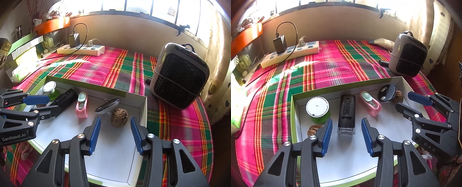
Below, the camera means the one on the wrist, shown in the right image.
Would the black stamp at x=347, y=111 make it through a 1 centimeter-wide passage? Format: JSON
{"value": false}
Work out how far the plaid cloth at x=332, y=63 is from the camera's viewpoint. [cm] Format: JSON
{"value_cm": 23.7}
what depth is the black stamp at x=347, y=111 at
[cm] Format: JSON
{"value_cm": 13.5}
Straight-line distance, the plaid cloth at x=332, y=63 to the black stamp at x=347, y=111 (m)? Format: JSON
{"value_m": 0.161}
